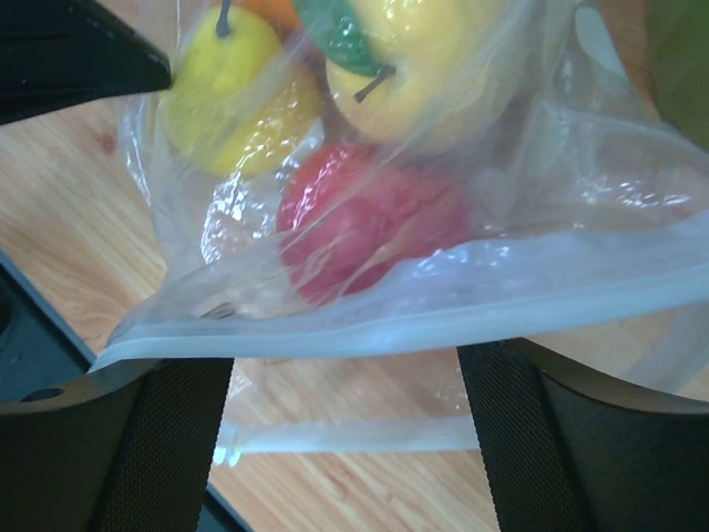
side offset from the gripper to the fruit near (358,215) (centimetres; count left as positive): -0.4
the bag near (372,182) depth along approach from the fingertips (centimetres): 5.2
tool tip to the fruit near (358,215) along axis (centimetres): 4.1
hand lateral shift for the bag near (372,182) (centimetres; use signs: + is left): -1.0
